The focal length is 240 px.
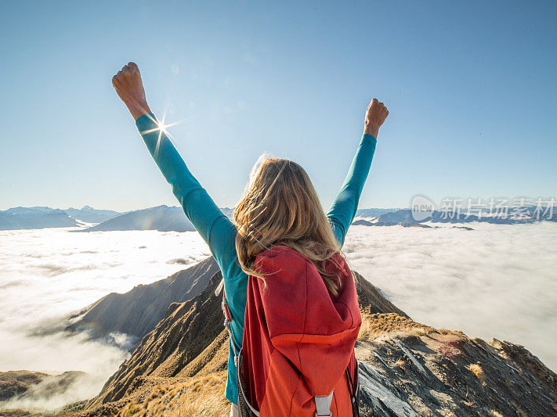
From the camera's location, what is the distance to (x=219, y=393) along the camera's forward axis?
242 inches

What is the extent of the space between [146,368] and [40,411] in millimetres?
36958

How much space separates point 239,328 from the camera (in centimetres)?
176

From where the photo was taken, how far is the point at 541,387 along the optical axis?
1233 centimetres

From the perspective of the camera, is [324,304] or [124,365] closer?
[324,304]

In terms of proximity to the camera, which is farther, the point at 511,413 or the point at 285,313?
the point at 511,413

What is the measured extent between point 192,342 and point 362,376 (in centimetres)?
4050

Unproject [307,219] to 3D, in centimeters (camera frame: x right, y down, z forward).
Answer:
(19, 8, 160)

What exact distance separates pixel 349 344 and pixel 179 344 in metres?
49.5

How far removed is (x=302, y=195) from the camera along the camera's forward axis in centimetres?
163

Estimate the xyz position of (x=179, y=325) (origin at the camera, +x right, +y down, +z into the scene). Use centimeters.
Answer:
(-1992, 2344, 4639)

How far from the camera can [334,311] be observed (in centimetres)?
115

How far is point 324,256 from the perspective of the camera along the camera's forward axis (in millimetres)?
1438

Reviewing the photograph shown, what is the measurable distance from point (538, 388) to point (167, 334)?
5220 centimetres

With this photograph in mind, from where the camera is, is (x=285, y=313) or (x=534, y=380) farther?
(x=534, y=380)

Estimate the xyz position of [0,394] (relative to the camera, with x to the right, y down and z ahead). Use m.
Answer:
(-71.29, 47.98, 58.15)

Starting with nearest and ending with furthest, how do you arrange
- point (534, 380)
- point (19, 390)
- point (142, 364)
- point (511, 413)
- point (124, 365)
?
point (511, 413), point (534, 380), point (142, 364), point (124, 365), point (19, 390)

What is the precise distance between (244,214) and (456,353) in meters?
13.8

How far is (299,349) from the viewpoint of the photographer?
3.79 ft

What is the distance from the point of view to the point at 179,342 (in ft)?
136

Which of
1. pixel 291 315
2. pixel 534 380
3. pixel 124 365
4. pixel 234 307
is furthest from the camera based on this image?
pixel 124 365

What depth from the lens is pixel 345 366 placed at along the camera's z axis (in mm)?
1241

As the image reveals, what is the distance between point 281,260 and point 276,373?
56 centimetres
